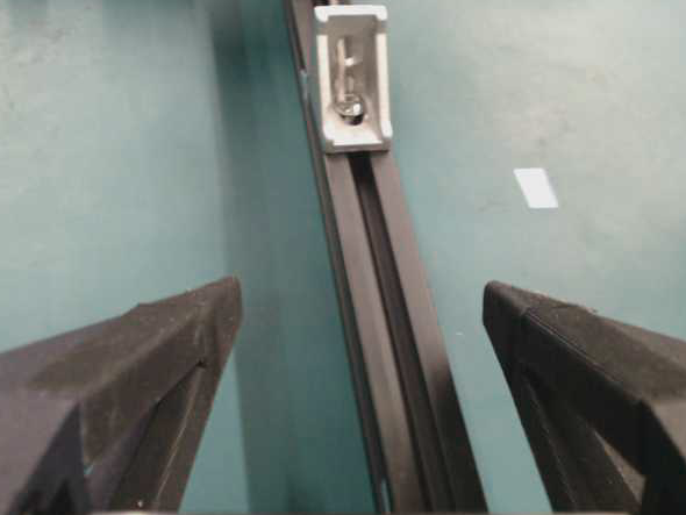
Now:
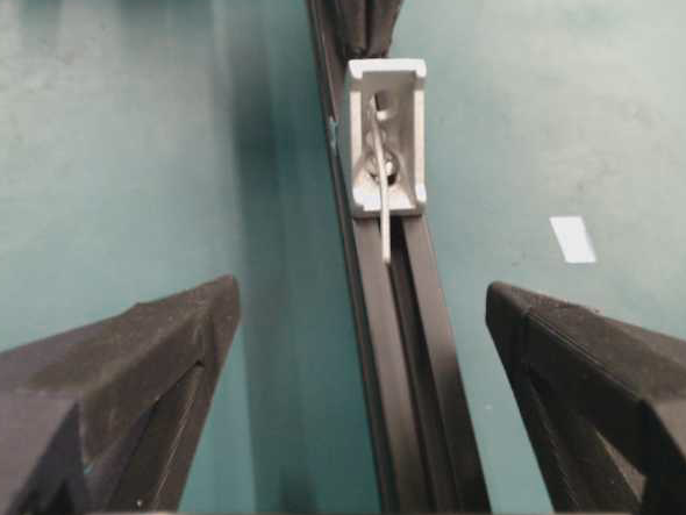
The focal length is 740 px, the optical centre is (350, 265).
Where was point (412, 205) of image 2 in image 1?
[379, 140]
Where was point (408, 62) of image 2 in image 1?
[370, 7]
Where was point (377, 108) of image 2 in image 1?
[344, 56]
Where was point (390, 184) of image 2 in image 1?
[358, 122]
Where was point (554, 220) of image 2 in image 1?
[517, 171]
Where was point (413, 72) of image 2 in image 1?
[374, 16]
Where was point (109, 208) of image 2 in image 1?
[97, 165]
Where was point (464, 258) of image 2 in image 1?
[433, 205]
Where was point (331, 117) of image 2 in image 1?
[303, 70]
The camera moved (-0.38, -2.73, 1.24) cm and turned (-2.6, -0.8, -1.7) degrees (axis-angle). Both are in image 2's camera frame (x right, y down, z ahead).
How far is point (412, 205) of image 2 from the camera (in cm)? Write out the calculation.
Match in image 1: (379, 140)
Lens distortion: small
Corrected for the turn = (379, 140) rotated by (2.6, 0.8, 1.7) degrees = (394, 106)
Shift in y = 106 − 205 = -99 px
Pixels from centre = 106 − 265 = -159 px
Depth = (focal length × move down − pixels from centre × move ahead) ÷ shift = (740 × (-2.73) − (-159) × 1.24) ÷ (-99) = (-2020.2 − (-197.16)) ÷ (-99) = -1823.04 ÷ (-99) = 18.4 cm
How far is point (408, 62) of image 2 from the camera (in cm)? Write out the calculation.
Match in image 1: (370, 7)
Lens distortion: small
Corrected for the turn = (370, 7) rotated by (2.6, 0.8, 1.7) degrees = (389, -31)
Shift in y = -31 − 62 = -93 px
Pixels from centre = -31 − 265 = -296 px
Depth = (focal length × move down − pixels from centre × move ahead) ÷ shift = (740 × (-2.73) − (-296) × 1.24) ÷ (-93) = (-2020.2 − (-367.04)) ÷ (-93) = -1653.16 ÷ (-93) = 17.8 cm
